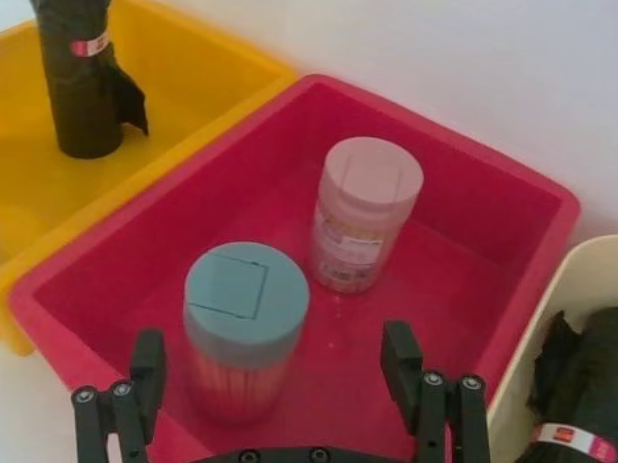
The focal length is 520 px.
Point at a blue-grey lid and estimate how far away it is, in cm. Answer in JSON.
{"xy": [245, 308], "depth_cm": 19.9}
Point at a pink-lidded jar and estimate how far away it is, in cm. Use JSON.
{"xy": [372, 180], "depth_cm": 25.5}
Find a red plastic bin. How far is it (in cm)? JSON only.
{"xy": [482, 239], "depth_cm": 32.1}
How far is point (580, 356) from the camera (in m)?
0.26
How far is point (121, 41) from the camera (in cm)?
41.0
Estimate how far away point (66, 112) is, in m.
0.34
